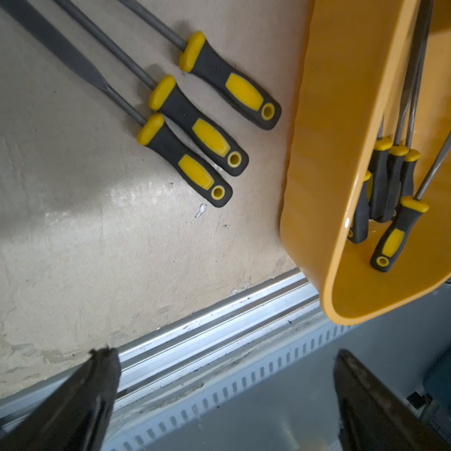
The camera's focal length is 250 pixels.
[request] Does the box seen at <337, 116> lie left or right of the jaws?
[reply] Confirmed: right.
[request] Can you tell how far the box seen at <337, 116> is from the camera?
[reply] 5 inches from the camera.
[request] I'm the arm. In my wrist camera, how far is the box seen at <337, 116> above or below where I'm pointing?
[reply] Target offset 3 inches up.
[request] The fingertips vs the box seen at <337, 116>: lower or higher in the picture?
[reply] In the picture, the fingertips appear lower than the box seen at <337, 116>.
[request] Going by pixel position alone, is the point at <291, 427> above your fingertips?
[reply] No.
